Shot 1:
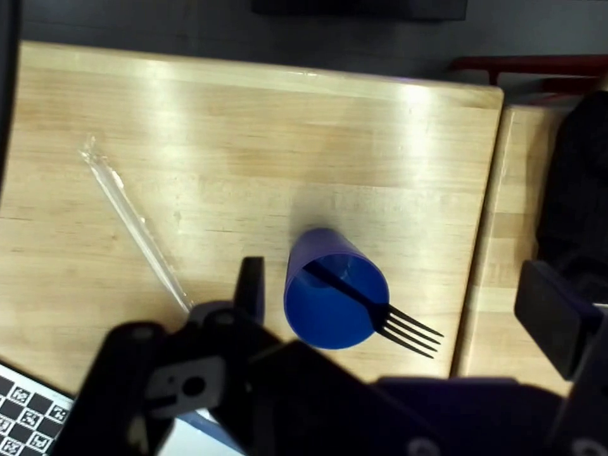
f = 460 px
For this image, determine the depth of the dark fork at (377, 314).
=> 15.6 in
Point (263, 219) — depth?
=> 17.0 in
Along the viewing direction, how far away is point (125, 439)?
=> 3.1 in
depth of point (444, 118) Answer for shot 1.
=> 16.5 in
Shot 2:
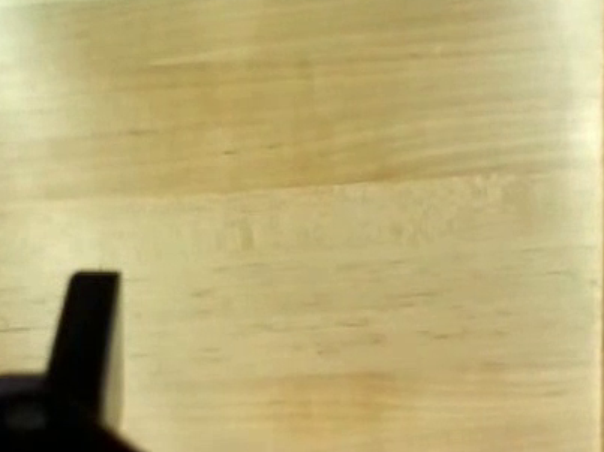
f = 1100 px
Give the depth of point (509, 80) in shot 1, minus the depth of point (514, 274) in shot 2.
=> 33.9 in
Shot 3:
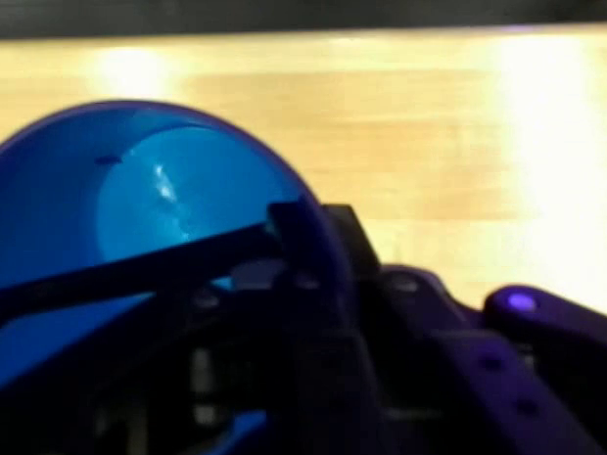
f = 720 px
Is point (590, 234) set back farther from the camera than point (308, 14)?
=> No
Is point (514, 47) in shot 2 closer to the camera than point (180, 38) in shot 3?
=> No
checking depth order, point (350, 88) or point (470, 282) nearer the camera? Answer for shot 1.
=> Point (350, 88)
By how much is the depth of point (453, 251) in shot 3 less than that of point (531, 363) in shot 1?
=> 4.1 in
